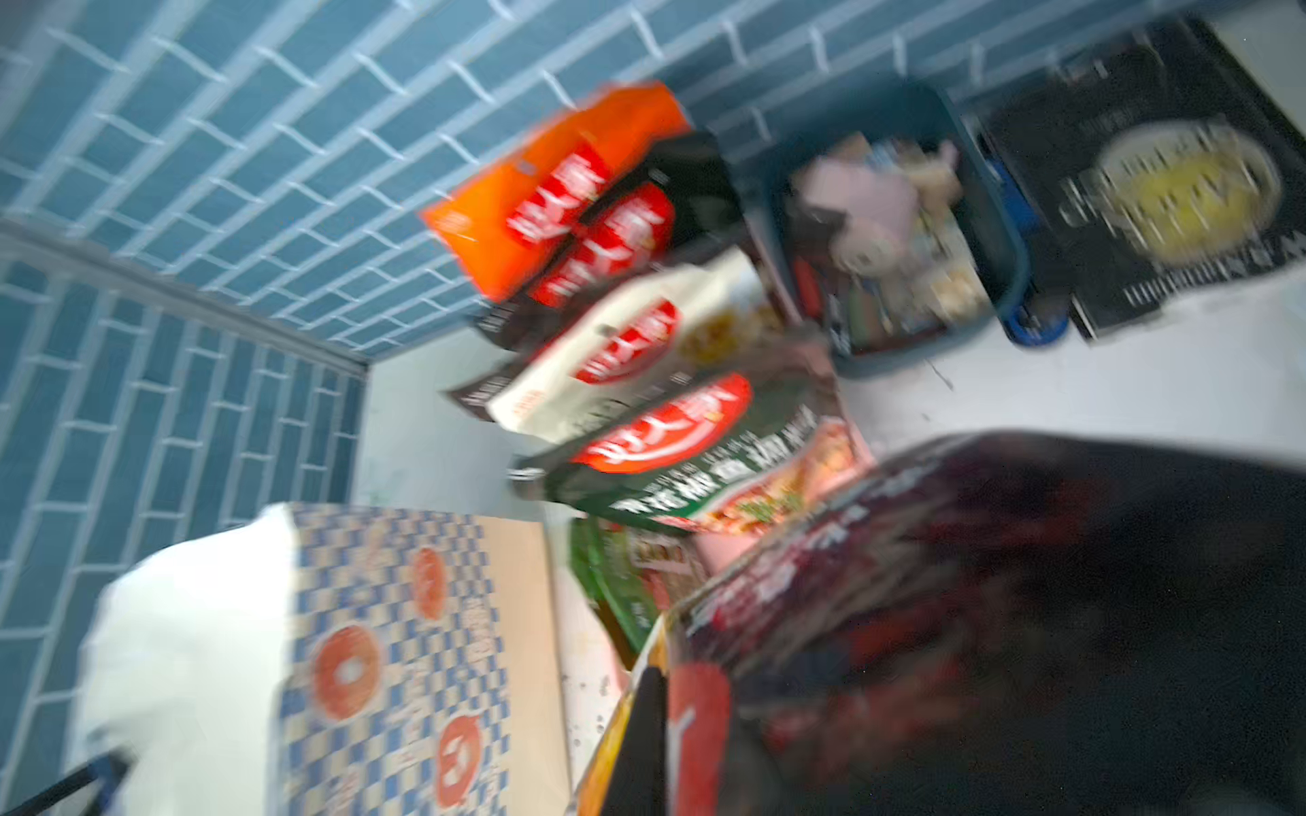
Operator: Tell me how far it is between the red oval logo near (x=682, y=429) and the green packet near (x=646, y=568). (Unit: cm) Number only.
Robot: 15.7
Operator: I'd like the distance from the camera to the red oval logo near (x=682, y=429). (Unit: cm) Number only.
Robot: 26.5
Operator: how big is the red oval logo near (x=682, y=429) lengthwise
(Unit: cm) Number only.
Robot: 10.2
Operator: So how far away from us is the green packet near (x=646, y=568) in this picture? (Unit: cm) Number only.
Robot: 37.6
